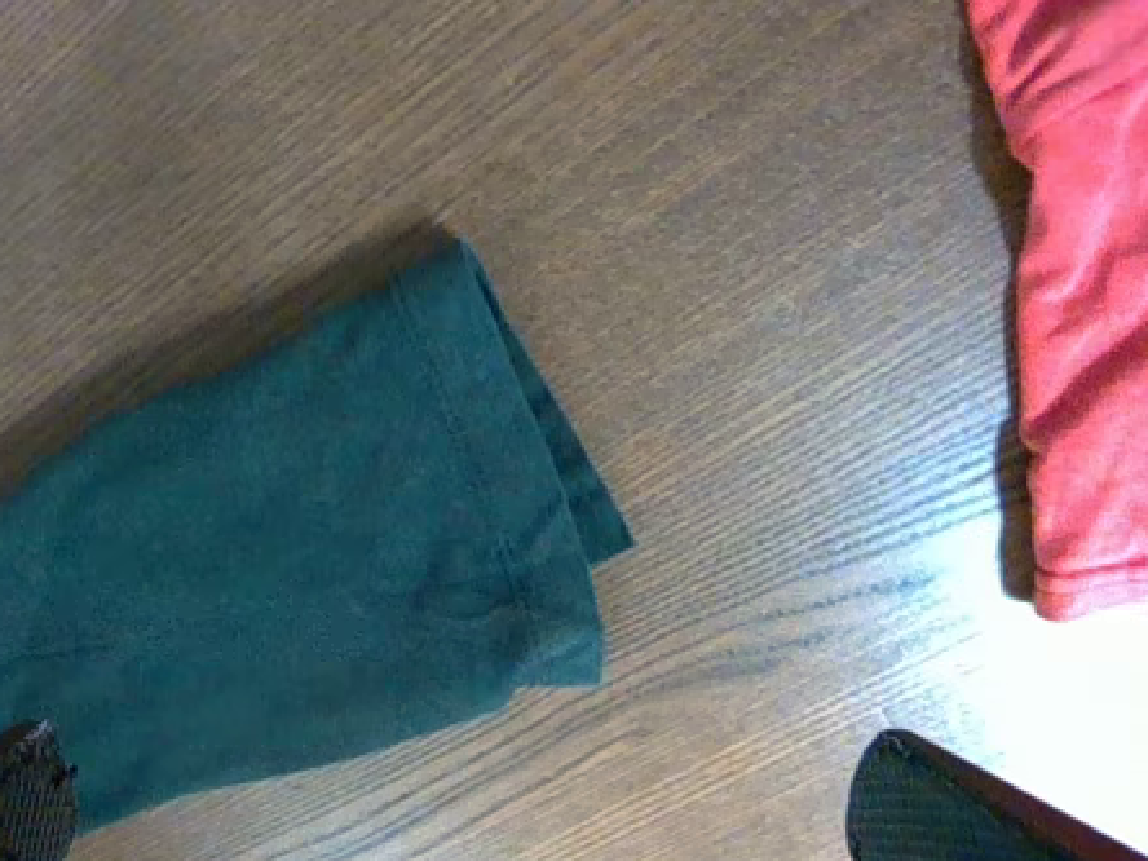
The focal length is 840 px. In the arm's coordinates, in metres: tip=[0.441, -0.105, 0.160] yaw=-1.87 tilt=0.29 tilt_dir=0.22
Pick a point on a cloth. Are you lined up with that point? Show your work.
Cloth: pixel (1144, 86)
Spot straight below the gripper: (539, 486)
Error right in the picture ~ 0.148 m
Error up in the picture ~ 0.107 m
Picture right, in the arm's axes = (cos(yaw), sin(yaw)) = (cos(-1.87), sin(-1.87)) = (-0.295, -0.956)
Picture up, in the arm's axes = (-sin(yaw), cos(yaw)) = (0.956, -0.295)
Move = error right * picture right + error up * picture up = 0.148 * (-0.295, -0.956) + 0.107 * (0.956, -0.295) = (0.059, -0.173) m
New position = tip + move = (0.441, -0.105) + (0.059, -0.173) = (0.500, -0.278) m
Distance to move = sqrt(0.059**2 + (-0.173)**2) = 0.183 m
Lined up (within 0.02 m)? 0.183 >= 0.02, so no
